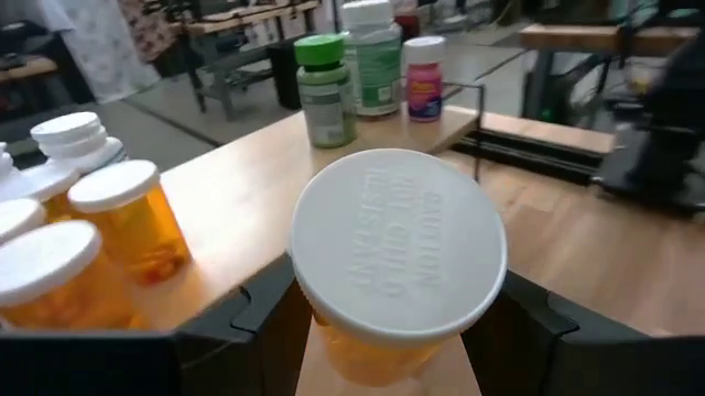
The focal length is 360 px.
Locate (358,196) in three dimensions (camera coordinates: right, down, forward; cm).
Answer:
(0.1, -0.1, 8.4)

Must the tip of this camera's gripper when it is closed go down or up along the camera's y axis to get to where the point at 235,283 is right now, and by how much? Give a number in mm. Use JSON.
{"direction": "down", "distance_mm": 33}

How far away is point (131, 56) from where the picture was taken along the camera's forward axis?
12.951 feet

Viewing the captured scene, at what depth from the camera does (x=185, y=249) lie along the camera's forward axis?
0.246m

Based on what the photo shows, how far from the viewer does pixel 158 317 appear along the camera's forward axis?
20.3 centimetres

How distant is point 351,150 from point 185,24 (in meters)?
3.379

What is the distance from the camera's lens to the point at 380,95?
37.2cm

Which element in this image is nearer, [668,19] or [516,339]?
[516,339]

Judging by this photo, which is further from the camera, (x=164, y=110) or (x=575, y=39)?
(x=164, y=110)

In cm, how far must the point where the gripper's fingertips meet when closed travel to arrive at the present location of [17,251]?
16.1

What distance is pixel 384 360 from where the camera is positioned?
8.7cm

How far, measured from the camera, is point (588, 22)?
1331 mm

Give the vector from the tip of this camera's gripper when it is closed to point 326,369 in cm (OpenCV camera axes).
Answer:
(-3.6, 13.3, 21.1)

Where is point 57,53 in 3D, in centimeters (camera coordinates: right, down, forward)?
(-270.3, -134.6, 321.5)

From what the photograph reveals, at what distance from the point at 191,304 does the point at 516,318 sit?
0.193m

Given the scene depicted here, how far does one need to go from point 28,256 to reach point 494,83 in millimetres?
3492

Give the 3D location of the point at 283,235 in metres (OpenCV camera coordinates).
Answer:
(-0.051, 0.025, 0.255)

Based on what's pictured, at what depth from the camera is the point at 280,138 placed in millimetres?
388

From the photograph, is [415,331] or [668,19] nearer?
[415,331]

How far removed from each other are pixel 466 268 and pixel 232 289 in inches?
7.13

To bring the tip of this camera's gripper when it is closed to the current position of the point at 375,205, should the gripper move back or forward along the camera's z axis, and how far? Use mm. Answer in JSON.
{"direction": "back", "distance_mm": 27}

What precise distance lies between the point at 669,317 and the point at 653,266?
66 millimetres

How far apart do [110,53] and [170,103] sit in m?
0.837

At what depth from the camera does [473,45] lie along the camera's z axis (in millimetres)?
4274

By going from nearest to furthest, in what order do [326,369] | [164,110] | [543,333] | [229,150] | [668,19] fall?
1. [543,333]
2. [326,369]
3. [229,150]
4. [668,19]
5. [164,110]

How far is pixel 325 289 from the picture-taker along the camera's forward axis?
0.232 ft

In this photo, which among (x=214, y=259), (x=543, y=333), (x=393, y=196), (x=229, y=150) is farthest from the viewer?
(x=229, y=150)
